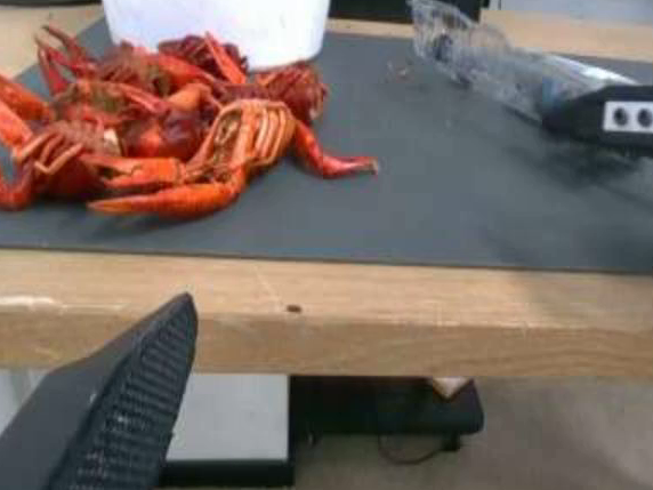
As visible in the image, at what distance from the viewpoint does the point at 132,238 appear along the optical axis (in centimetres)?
26.1

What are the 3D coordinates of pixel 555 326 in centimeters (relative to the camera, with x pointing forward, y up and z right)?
(22.5, -2.6, 9.6)

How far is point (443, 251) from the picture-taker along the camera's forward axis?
0.263 meters

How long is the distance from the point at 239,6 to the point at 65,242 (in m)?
0.228

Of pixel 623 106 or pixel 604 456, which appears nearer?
pixel 623 106

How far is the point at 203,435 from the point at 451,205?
0.923 m

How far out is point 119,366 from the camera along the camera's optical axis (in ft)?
0.295

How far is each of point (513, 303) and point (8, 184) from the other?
0.814 feet

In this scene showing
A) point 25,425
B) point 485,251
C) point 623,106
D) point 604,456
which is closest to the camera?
point 25,425

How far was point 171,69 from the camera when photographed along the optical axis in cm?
37.7

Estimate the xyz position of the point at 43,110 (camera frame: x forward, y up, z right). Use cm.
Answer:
(34.4, 6.0, -16.6)

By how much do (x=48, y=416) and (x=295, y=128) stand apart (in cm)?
25.5

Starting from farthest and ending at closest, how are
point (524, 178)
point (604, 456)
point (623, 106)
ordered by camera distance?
point (604, 456)
point (524, 178)
point (623, 106)

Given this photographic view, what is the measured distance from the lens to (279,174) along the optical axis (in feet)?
1.043

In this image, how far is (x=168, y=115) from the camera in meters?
0.309

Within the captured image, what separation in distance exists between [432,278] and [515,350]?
0.044 meters

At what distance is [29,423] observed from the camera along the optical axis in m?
0.081

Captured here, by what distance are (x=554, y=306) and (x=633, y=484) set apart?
118.1 centimetres

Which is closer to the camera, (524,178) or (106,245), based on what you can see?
(106,245)

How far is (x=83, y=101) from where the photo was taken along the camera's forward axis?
32.6 centimetres

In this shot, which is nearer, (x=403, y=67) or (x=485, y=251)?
(x=485, y=251)

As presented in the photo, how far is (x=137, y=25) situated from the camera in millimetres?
450

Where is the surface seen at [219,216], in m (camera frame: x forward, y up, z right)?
(0.279, 0.011, -0.051)
